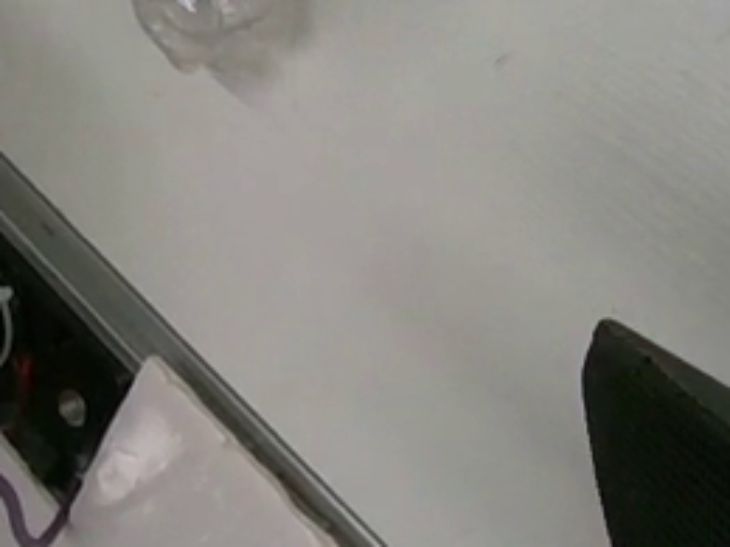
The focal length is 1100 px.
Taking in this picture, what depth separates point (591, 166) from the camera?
40.3 cm

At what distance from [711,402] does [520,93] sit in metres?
0.310

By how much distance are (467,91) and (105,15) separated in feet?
0.649

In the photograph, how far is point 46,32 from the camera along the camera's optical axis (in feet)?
1.781

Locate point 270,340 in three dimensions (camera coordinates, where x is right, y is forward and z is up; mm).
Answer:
(-43, 501, -30)

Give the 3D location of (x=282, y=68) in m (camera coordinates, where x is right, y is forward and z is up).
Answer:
(-0.036, 0.469, 0.089)

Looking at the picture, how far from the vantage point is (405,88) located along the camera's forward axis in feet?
1.438

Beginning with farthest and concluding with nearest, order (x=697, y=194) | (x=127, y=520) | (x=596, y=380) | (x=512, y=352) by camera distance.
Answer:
(x=127, y=520)
(x=512, y=352)
(x=697, y=194)
(x=596, y=380)

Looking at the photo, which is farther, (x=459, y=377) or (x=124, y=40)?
(x=124, y=40)

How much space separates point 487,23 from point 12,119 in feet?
0.913

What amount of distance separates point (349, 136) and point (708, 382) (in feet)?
1.134

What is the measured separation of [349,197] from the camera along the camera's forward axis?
46.4 cm

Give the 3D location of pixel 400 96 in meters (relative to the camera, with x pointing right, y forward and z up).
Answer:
(0.014, 0.441, 0.071)

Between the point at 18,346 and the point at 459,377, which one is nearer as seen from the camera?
the point at 459,377

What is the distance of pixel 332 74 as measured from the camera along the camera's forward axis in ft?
1.497

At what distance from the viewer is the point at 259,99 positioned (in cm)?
47.9

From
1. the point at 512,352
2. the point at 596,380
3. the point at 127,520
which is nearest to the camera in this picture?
the point at 596,380

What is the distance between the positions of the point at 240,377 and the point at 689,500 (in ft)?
1.355

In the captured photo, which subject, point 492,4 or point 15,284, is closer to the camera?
point 492,4

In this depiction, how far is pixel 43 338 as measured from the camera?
1.892ft

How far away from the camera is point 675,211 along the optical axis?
0.390m

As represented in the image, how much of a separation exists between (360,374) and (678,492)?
0.364 metres

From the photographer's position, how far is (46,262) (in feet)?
1.885
